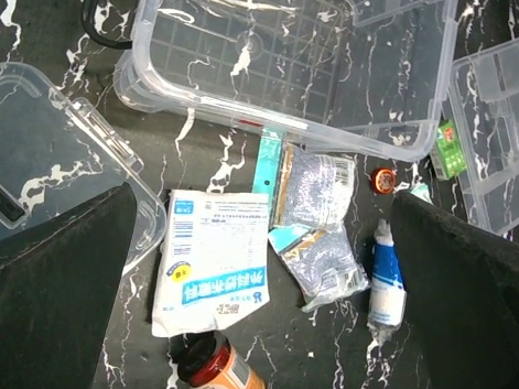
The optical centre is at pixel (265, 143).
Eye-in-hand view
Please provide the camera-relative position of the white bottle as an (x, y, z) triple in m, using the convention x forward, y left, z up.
(0.406, -0.115, -0.153)

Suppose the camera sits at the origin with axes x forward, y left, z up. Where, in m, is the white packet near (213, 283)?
(0.344, 0.042, -0.111)

